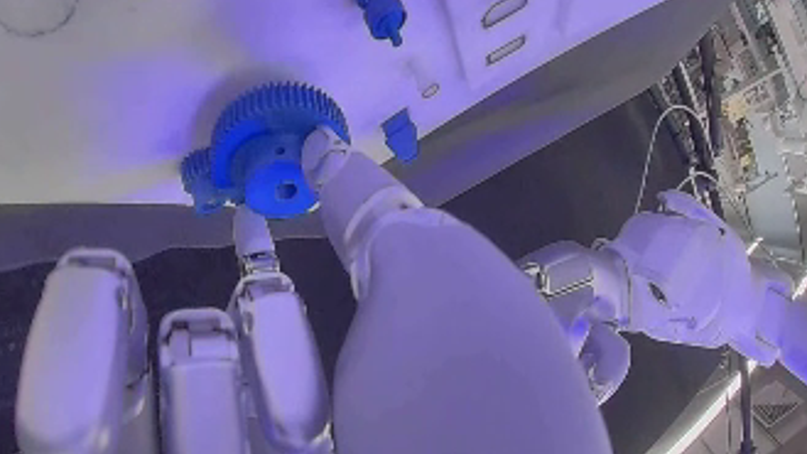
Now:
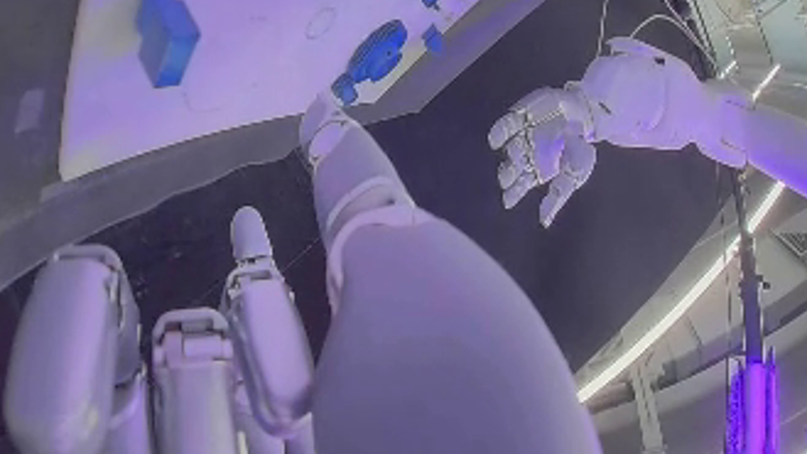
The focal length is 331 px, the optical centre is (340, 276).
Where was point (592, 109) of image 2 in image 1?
[634, 286]
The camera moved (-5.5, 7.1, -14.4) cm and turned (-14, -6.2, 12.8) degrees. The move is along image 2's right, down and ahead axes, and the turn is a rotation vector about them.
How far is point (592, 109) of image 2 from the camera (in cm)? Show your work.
Same point in image 1: (634, 286)
Lens distortion: too large to triangulate
Depth by eye ~ 31.1 cm
